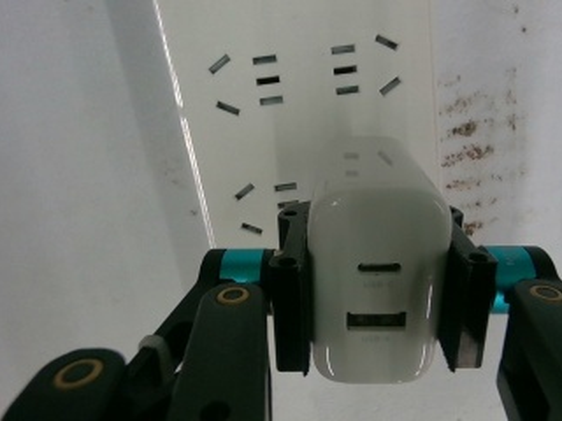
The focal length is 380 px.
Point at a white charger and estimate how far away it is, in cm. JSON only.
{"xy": [380, 218], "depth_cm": 8.0}
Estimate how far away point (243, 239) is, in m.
0.137
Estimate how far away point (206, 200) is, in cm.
13.2
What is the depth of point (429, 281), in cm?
8.6
